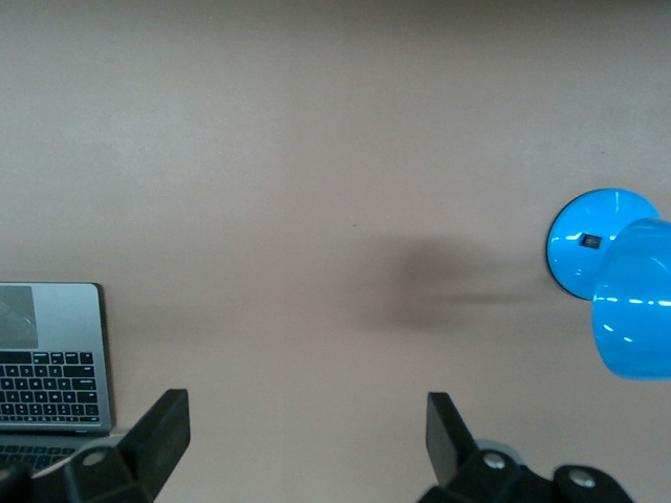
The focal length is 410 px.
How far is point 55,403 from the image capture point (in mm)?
540

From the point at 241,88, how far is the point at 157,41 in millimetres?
112

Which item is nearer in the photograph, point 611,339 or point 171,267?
point 611,339

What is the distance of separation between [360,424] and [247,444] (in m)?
0.157

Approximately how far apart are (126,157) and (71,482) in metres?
0.480

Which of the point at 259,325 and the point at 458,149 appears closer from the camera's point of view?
the point at 458,149

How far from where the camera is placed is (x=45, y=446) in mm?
545

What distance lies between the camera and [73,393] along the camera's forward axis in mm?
537

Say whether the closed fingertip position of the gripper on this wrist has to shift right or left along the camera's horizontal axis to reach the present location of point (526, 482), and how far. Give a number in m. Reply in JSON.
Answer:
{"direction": "right", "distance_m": 0.058}

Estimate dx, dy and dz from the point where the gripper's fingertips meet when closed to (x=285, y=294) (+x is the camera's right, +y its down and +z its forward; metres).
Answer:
(-0.057, -0.006, 0.359)

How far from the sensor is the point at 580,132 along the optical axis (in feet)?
1.602

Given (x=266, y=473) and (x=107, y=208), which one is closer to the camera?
(x=107, y=208)

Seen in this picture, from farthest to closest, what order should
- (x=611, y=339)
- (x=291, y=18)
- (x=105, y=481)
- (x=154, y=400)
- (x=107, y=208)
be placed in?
1. (x=154, y=400)
2. (x=107, y=208)
3. (x=291, y=18)
4. (x=611, y=339)
5. (x=105, y=481)

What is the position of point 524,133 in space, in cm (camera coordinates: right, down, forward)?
(22.6, -14.5, 48.9)

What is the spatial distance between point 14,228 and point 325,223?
1.304 ft

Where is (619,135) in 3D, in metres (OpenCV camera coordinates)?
(0.342, -0.143, 0.489)

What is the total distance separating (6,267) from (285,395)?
1.308 ft

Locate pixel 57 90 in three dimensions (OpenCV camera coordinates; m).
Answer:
(-0.340, -0.197, 0.485)

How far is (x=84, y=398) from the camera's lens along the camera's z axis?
1.767ft

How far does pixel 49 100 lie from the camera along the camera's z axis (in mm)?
487

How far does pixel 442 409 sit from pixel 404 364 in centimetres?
42.0

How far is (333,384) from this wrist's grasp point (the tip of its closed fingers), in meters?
0.395

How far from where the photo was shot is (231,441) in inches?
21.85

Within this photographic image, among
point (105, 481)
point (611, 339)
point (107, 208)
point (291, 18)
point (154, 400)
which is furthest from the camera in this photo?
point (154, 400)

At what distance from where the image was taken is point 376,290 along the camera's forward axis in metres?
0.521

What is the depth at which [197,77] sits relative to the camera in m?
0.481

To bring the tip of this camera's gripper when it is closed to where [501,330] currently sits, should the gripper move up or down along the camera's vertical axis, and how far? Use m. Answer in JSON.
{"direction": "down", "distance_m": 0.042}
